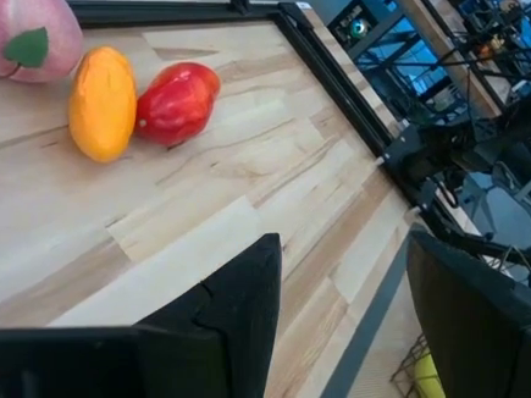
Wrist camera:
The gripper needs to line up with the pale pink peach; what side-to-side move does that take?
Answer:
left: 21.9 centimetres
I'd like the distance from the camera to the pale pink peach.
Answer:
27.6 centimetres
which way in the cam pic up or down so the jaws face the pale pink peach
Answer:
up
